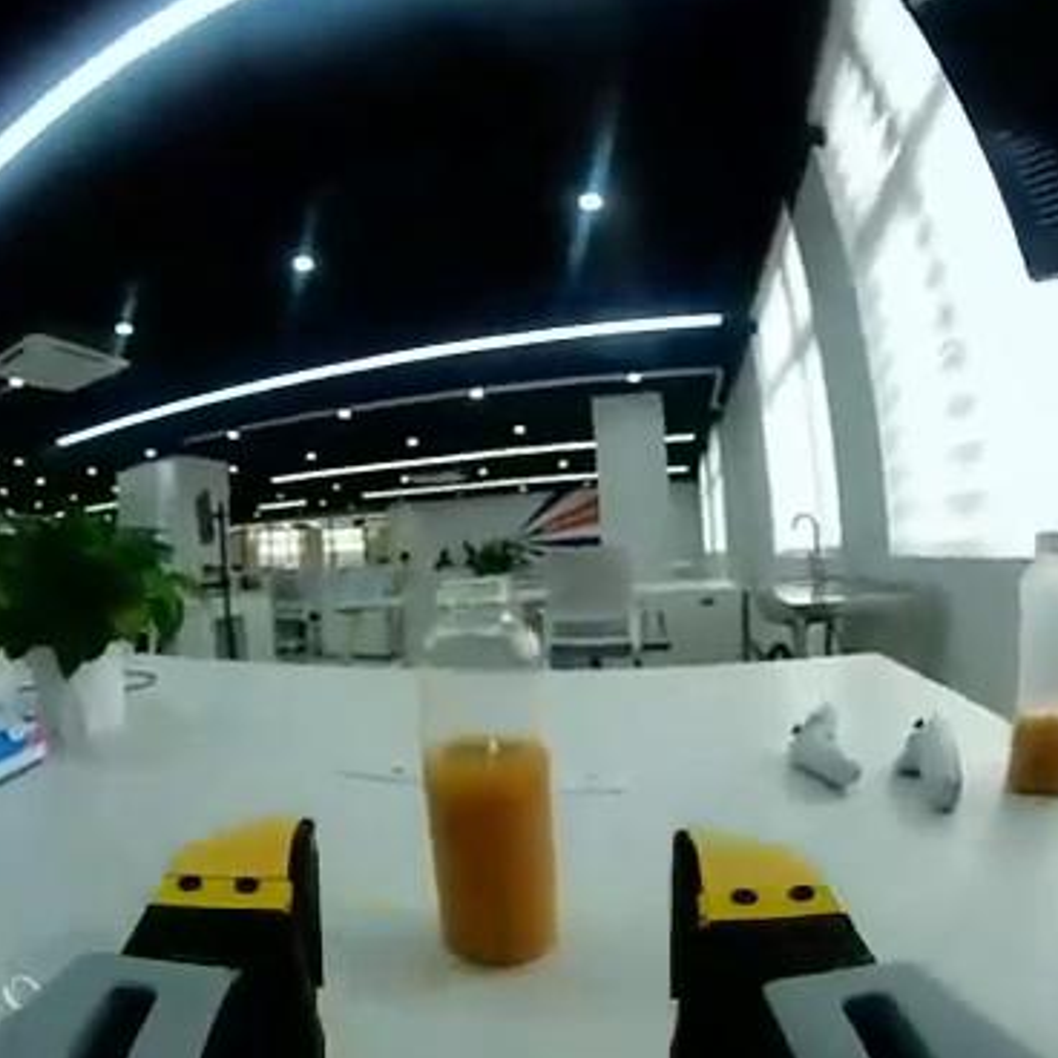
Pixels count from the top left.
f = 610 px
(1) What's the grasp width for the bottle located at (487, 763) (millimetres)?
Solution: 62 mm
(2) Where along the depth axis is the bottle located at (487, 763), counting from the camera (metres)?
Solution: 0.273 m
